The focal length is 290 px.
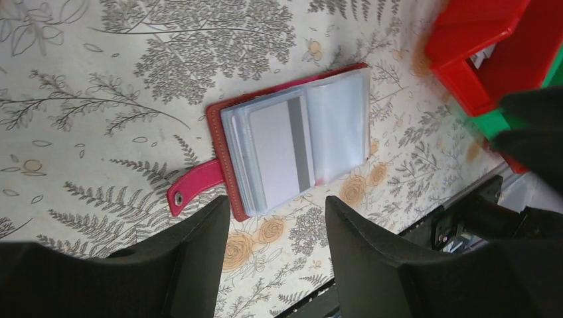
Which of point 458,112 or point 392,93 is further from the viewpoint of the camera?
point 458,112

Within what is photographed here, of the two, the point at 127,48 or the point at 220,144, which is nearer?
the point at 127,48

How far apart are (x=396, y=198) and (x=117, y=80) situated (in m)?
0.335

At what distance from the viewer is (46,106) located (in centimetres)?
15.9

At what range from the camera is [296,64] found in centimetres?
23.5

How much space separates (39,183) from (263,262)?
0.629 ft

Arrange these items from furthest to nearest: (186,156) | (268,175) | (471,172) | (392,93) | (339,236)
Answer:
(471,172) → (392,93) → (268,175) → (186,156) → (339,236)

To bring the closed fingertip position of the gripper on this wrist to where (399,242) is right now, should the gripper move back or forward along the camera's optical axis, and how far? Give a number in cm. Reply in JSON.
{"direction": "back", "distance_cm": 6.6}

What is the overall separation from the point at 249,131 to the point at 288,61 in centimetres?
6.8

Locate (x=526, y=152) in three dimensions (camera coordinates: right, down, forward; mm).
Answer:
(141, -5, 164)

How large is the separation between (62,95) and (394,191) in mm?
346

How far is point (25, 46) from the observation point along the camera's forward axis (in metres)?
0.147

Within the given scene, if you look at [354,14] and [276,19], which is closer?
[276,19]

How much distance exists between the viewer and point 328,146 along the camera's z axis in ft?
0.848

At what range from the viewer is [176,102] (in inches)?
7.68

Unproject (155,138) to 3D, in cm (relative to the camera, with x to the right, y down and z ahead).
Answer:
(-8.8, -1.6, 19.5)

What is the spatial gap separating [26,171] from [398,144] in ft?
1.107

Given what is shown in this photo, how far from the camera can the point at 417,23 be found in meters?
0.295

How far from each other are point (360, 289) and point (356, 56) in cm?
23.2

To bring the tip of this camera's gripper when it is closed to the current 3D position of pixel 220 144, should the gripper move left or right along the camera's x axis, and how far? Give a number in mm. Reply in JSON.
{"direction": "left", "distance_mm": 45}

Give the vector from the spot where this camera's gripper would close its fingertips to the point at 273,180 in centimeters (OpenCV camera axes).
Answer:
(-0.6, -0.3, 8.7)

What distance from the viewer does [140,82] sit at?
0.180 meters

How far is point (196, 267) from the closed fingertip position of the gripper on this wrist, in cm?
6.8

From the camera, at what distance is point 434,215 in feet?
1.456

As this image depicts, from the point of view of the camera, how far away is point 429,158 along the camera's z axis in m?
0.386

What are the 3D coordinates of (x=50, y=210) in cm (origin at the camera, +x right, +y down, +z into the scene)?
(-14.4, 3.0, 17.5)

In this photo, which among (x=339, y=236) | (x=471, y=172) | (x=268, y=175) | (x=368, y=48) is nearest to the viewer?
(x=339, y=236)
